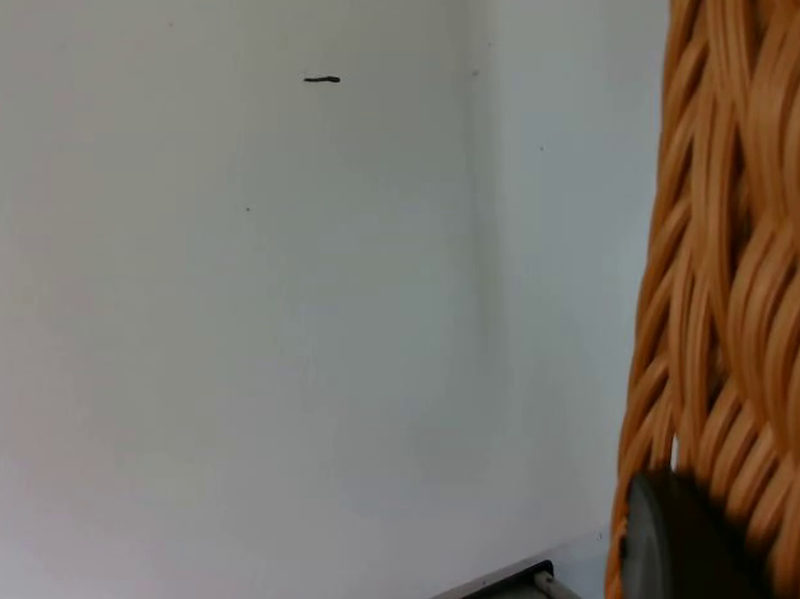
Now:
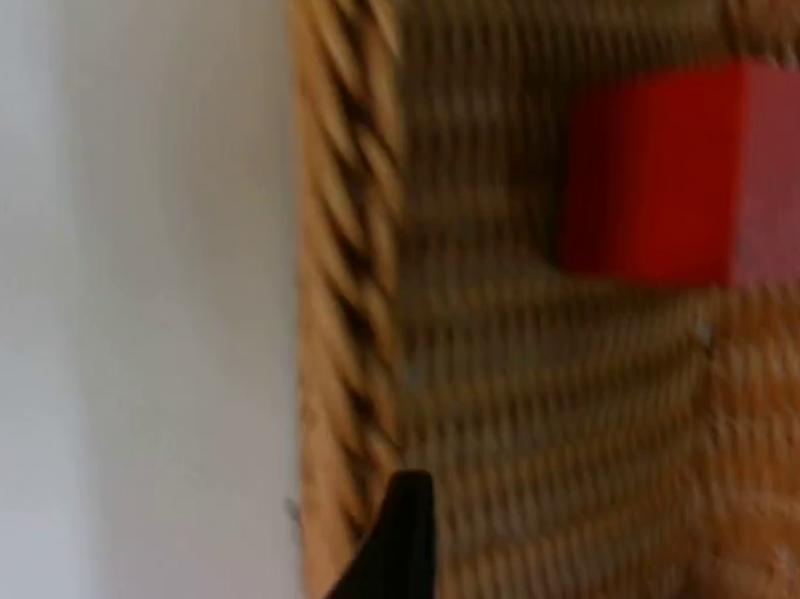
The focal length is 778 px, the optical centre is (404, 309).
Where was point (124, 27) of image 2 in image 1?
out of view
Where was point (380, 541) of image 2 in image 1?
on the gripper
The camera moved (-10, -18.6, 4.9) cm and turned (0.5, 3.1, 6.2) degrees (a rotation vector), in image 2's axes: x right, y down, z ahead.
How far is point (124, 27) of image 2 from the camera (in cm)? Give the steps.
Same point in image 1: out of view, so can't triangulate
Depth: about 16.2 cm
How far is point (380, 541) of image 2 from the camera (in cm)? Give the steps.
Same point in image 1: it moves with the camera, so can't triangulate
Depth: about 12.3 cm
